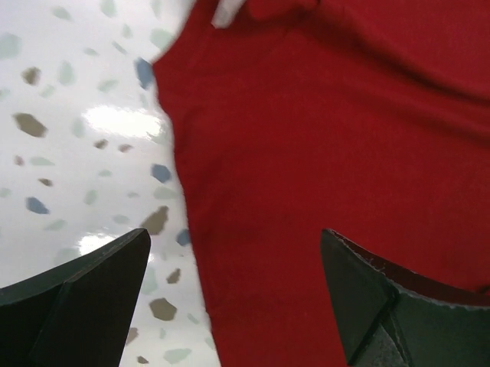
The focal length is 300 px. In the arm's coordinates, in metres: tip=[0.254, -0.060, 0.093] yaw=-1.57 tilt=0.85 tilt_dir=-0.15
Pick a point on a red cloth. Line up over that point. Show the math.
Red cloth: at (332, 114)
Going straight down, the gripper lands at: (219, 217)
Error right in the picture ~ 0.091 m
Error up in the picture ~ 0.082 m
Picture right, in the arm's axes = (cos(yaw), sin(yaw)) = (cos(-1.57), sin(-1.57)) = (0.001, -1.000)
Picture up, in the arm's axes = (-sin(yaw), cos(yaw)) = (1.000, 0.001)
Move = error right * picture right + error up * picture up = 0.091 * (0.001, -1.000) + 0.082 * (1.000, 0.001) = (0.082, -0.091) m
New position = tip + move = (0.254, -0.060) + (0.082, -0.091) = (0.336, -0.151) m
Distance to move = sqrt(0.082**2 + (-0.091)**2) = 0.122 m
Already lined up (within 0.02 m)? 0.122 >= 0.02, so no
